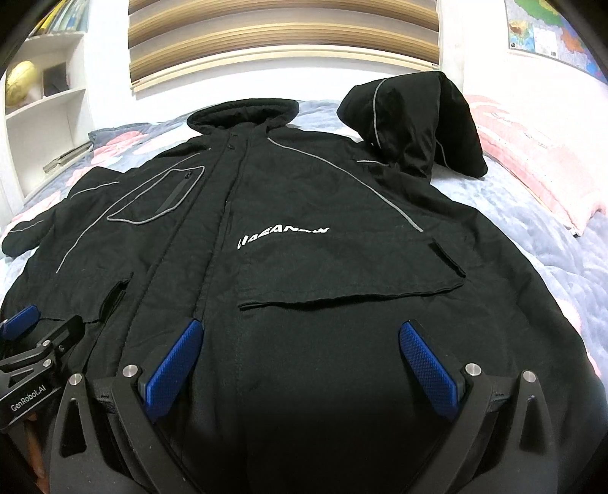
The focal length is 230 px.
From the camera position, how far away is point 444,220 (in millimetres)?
209

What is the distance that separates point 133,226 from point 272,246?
18.0cm

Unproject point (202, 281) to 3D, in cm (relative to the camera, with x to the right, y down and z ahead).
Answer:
(-7.6, 2.4, 15.9)

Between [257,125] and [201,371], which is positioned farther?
[257,125]

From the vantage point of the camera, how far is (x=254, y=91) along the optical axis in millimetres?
802

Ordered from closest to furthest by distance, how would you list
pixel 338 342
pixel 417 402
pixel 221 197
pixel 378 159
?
pixel 417 402, pixel 338 342, pixel 221 197, pixel 378 159

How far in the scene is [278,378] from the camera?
4.13 inches

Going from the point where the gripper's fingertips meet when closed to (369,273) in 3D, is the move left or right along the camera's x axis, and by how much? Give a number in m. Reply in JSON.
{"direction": "right", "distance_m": 0.043}

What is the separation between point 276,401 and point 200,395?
0.124 ft

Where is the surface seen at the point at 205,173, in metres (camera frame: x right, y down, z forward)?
(-0.140, -0.106, 0.292)

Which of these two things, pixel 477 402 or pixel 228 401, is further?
pixel 228 401

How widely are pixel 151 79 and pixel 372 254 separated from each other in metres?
1.141

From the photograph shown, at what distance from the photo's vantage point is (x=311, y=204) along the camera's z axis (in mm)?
228

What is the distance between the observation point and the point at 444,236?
19.1 cm

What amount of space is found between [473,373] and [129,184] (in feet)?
1.468

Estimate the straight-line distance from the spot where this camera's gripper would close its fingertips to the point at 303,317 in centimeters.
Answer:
0.6

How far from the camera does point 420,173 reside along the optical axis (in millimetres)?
276

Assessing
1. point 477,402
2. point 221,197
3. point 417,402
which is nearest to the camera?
point 477,402

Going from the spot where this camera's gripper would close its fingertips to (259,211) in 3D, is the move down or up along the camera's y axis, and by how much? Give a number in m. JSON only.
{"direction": "up", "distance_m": 0.073}

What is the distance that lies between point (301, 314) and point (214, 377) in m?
0.062

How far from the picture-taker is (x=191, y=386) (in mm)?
92

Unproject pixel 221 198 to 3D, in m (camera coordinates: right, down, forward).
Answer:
(-0.093, -0.056, 0.240)

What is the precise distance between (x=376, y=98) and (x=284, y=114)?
0.229m

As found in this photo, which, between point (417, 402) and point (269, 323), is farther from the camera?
point (269, 323)

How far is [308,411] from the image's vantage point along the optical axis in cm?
9.1

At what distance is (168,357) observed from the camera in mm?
75

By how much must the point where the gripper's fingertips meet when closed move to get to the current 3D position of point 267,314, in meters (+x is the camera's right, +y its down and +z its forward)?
(-0.024, 0.002, 0.004)
